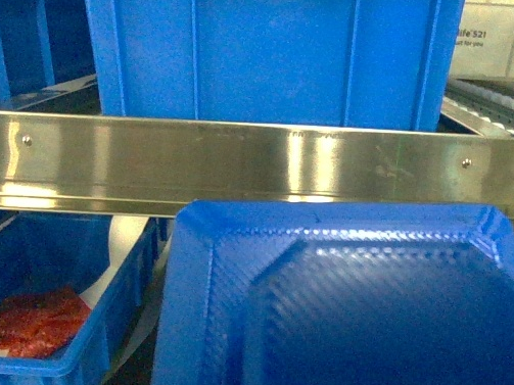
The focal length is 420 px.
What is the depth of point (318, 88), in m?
0.36
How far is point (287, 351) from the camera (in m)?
0.06
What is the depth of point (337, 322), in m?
0.06
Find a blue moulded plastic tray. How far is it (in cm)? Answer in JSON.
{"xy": [359, 313], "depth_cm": 6.5}
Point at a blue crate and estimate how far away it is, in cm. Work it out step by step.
Position in the image: (216, 27)
Endpoints: (90, 21), (454, 38)
Size in pixels = sqrt((454 - 90)^2 + (38 - 21)^2) = 364 px
True size ≈ 30.2 cm
Distance = focal length * true size / size in pixels = 420 * 30.2 / 364 = 34.8 cm
